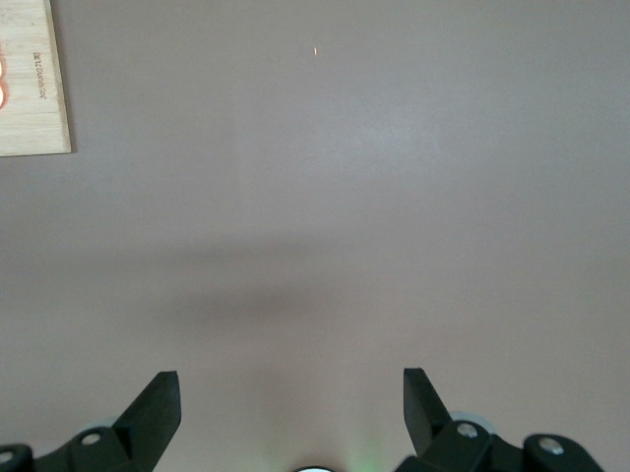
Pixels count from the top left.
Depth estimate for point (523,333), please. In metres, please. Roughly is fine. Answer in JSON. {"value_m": 0.66}
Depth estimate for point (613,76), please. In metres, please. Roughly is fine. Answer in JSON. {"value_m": 0.60}
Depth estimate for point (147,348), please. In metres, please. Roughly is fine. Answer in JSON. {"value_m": 0.68}
